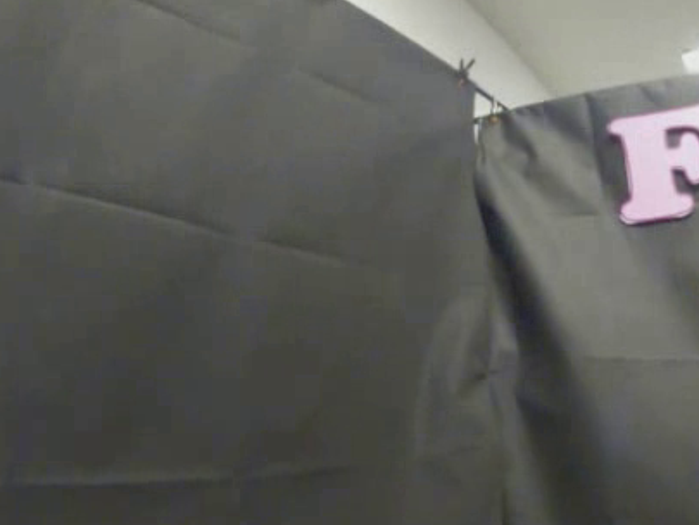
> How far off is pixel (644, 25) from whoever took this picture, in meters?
That's 2.589 m.
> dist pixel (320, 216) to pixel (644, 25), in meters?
~2.706 m
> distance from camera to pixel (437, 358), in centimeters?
Somewhere near 117.5 cm.
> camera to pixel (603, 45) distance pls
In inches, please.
Estimated at 113.4 in.
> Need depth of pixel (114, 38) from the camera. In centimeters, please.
80.1 cm, roughly.
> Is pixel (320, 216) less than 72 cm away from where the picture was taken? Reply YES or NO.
NO
